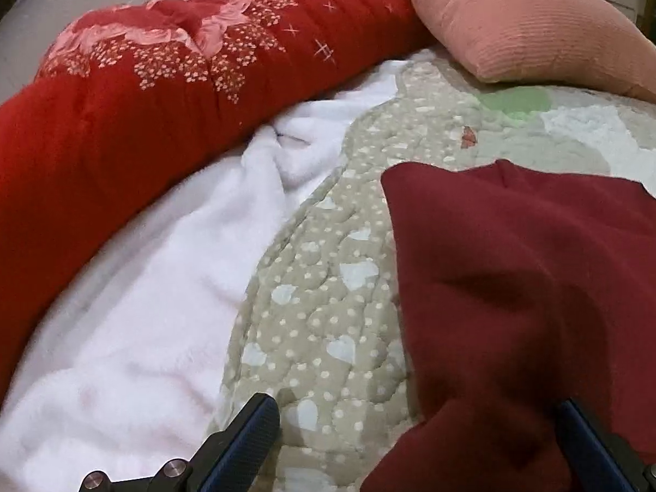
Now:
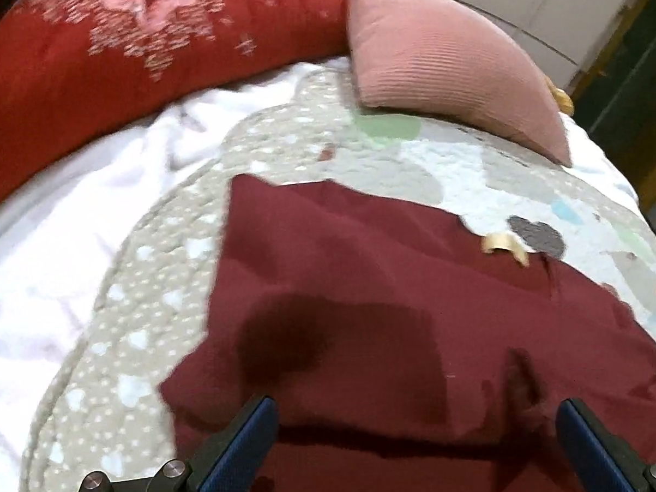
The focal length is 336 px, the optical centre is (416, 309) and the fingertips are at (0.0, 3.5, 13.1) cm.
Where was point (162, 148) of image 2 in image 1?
[269, 169]
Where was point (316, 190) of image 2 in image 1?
[494, 173]
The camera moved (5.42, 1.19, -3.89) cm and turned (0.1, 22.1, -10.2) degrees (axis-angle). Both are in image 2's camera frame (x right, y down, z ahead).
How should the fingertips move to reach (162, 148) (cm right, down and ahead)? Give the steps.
Match in image 1: (269, 169)
Lens distortion: too large to triangulate
Depth by eye ~ 18.3 cm
Right of the camera ~ -19.7 cm
Down from the camera ~ -12.5 cm
From the fingertips = (right, down, depth) - fingertips = (-19.7, -12.5, 18.3) - (0.0, 3.5, 13.1) = (-19.7, -16.0, 5.2) cm
Would closing now pinch that exact spot? no
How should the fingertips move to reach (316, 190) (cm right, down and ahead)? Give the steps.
Match in image 1: (494, 173)
Lens distortion: too large to triangulate
Depth by eye ~ 21.1 cm
Right of the camera ~ -6.8 cm
Down from the camera ~ -8.1 cm
From the fingertips = (right, down, depth) - fingertips = (-6.8, -8.1, 21.1) - (0.0, 3.5, 13.1) = (-6.8, -11.6, 8.0) cm
Would closing now pinch that exact spot? no
